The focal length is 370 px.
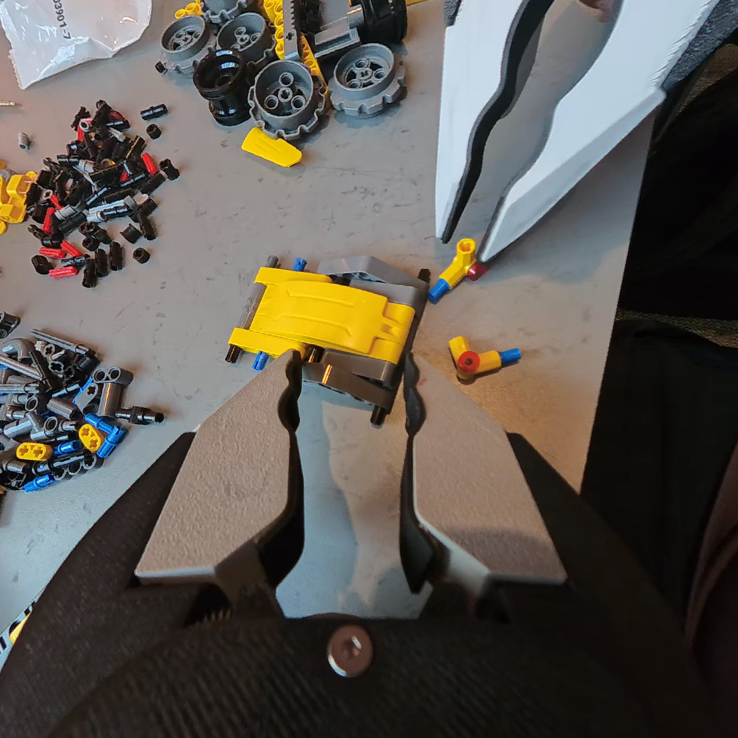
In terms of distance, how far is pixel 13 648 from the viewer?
0.049m

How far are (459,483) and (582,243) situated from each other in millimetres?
130

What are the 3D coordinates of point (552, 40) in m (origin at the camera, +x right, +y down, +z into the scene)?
(0.090, -0.160, 0.197)

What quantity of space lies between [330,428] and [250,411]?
0.193 feet

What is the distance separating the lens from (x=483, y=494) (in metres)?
0.077

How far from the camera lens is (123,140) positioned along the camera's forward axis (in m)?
0.226

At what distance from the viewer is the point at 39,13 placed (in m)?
0.252

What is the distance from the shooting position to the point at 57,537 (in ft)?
0.518

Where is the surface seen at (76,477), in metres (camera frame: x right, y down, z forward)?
(-0.137, 0.051, 0.166)

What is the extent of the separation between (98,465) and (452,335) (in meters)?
0.169

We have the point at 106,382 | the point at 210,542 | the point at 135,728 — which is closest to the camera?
the point at 135,728

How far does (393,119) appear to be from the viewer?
200 mm

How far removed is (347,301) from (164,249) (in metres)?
0.122

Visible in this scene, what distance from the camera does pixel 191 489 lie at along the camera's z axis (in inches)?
2.95

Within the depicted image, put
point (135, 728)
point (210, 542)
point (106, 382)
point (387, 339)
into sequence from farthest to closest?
point (106, 382) > point (387, 339) > point (210, 542) > point (135, 728)

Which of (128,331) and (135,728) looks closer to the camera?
(135,728)

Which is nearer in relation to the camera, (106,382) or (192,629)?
(192,629)

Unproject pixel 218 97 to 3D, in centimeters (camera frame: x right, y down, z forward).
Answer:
(-8.1, -14.5, 20.6)

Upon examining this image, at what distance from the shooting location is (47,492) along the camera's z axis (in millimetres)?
166

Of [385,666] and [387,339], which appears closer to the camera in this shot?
[385,666]

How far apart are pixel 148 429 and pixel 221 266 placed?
0.289ft

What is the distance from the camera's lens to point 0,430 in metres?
0.174

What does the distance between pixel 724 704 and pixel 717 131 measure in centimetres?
61.9
